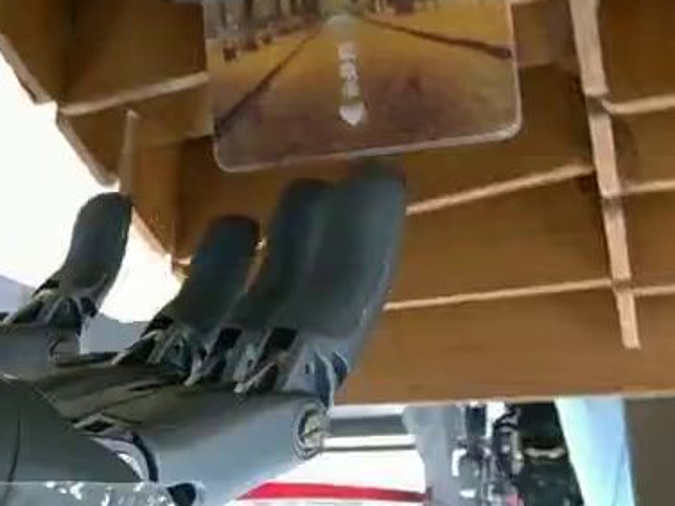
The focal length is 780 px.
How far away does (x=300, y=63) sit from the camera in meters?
0.139

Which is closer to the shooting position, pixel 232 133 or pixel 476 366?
pixel 232 133

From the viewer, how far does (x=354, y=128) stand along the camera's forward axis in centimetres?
13.7

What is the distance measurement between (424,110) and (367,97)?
0.034 ft

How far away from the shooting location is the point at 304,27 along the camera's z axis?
138mm

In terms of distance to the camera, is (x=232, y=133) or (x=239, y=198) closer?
(x=232, y=133)

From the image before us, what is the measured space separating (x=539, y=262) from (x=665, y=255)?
0.086 ft

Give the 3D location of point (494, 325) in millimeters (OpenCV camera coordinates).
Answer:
(41, 19, 211)

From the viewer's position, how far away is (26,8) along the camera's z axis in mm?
151

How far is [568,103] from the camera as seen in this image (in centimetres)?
16.8

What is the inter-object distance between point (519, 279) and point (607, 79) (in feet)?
0.180

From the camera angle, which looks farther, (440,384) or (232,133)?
(440,384)

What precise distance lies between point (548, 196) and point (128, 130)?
10.1 centimetres

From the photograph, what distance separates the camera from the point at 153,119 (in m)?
0.178

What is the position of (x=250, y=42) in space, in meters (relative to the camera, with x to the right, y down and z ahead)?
(-0.016, -0.039, 0.141)

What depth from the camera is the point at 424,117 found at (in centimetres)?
13.4

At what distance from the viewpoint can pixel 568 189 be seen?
0.190 metres

